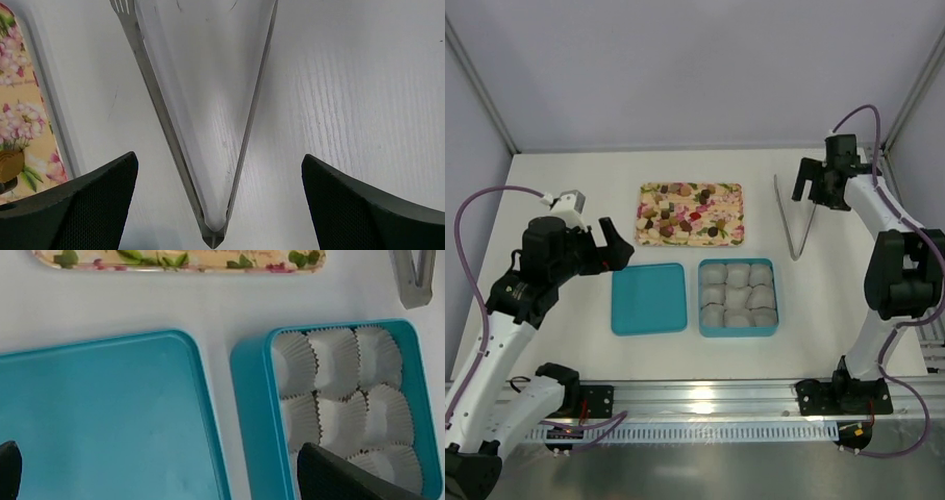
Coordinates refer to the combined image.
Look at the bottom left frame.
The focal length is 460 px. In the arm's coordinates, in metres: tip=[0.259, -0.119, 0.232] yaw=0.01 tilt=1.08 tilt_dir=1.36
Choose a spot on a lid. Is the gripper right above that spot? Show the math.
Lid: at (104, 454)
Where the gripper would land: (50, 462)
Gap right in the image ≈ 0.043 m
Gap up in the image ≈ 0.007 m
Image right, in the arm's axes = (cos(yaw), sin(yaw)) = (cos(0.01), sin(0.01)) = (1.000, 0.010)
Image up, in the arm's axes = (-sin(yaw), cos(yaw)) = (-0.010, 1.000)
Move = gap right * image right + gap up * image up = 0.043 * (1.000, 0.010) + 0.007 * (-0.010, 1.000) = (0.043, 0.007) m
Goal = tip + move = (0.259, -0.119) + (0.043, 0.007) = (0.302, -0.112) m
Length of the move = sqrt(0.043^2 + 0.007^2) = 0.044 m
Lined up (within 0.02 m)? 0.044 >= 0.02, so no
